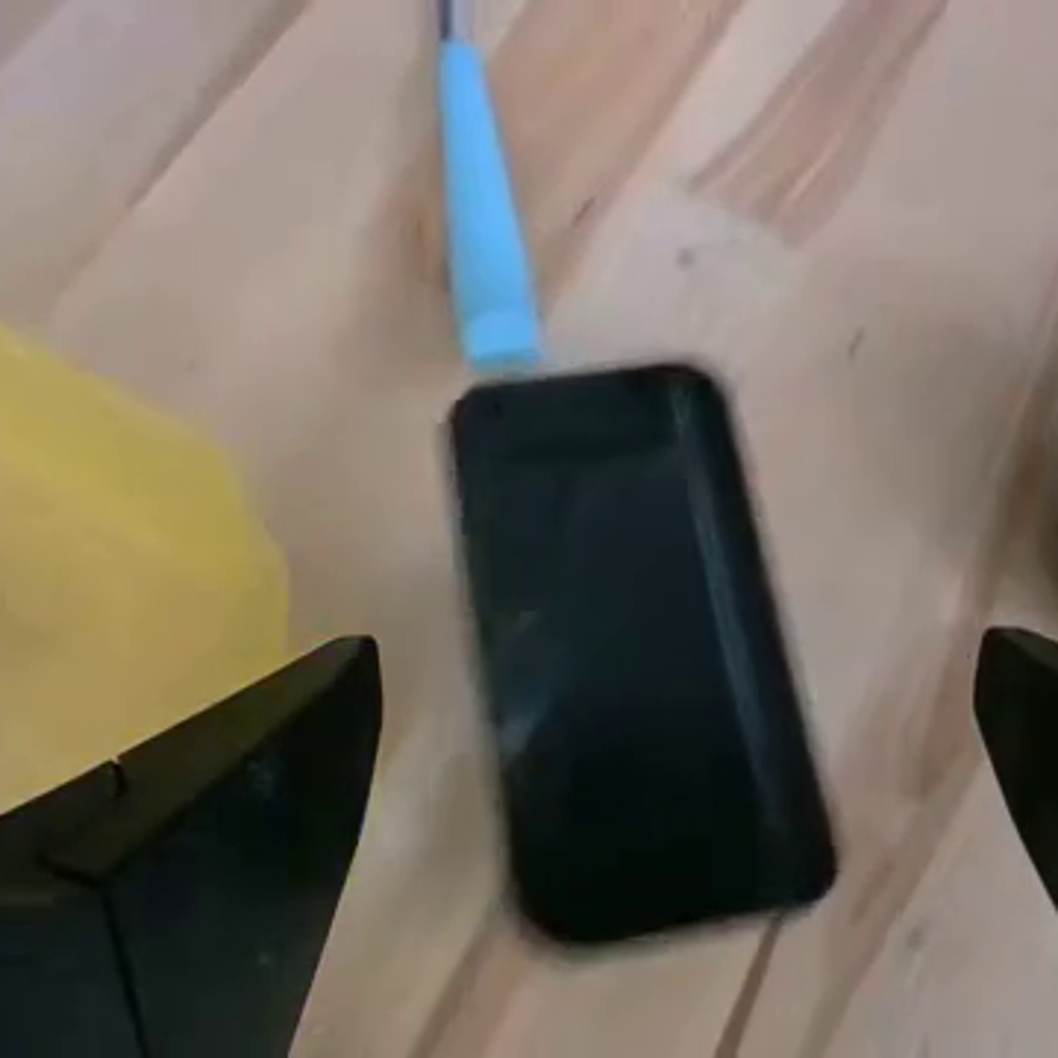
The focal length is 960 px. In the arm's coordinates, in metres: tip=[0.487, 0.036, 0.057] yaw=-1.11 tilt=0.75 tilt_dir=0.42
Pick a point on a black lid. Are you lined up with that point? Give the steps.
Black lid: pixel (639, 639)
Spot straight below the gripper: (705, 687)
Gap right in the picture ≈ -0.008 m
Gap up in the picture ≈ 0.001 m
Picture right, in the arm's axes = (cos(yaw), sin(yaw)) = (cos(-1.11), sin(-1.11)) = (0.445, -0.896)
Picture up, in the arm's axes = (-sin(yaw), cos(yaw)) = (0.896, 0.445)
Move = gap right × picture right + gap up × picture up = -0.008 × (0.445, -0.896) + 0.001 × (0.896, 0.445) = (-0.003, 0.008) m
New position = tip + move = (0.487, 0.036) + (-0.003, 0.008) = (0.484, 0.044) m
Length of the move = √((-0.003)² + 0.008²) = 0.009 m
Lined up (within 0.02 m)? 0.009 < 0.02, so yes
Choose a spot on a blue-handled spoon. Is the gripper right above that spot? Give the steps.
Blue-handled spoon: pixel (477, 201)
Spot straight below the gripper: (705, 687)
Gap right in the picture ≈ -0.036 m
Gap up in the picture ≈ 0.107 m
Picture right, in the arm's axes = (cos(yaw), sin(yaw)) = (cos(-1.11), sin(-1.11)) = (0.445, -0.896)
Picture up, in the arm's axes = (-sin(yaw), cos(yaw)) = (0.896, 0.445)
Move = gap right × picture right + gap up × picture up = -0.036 × (0.445, -0.896) + 0.107 × (0.896, 0.445) = (0.080, 0.080) m
New position = tip + move = (0.487, 0.036) + (0.080, 0.080) = (0.567, 0.116) m
Length of the move = √(0.080² + 0.080²) = 0.113 m
Lined up (within 0.02 m)? 0.113 ≥ 0.02, so no
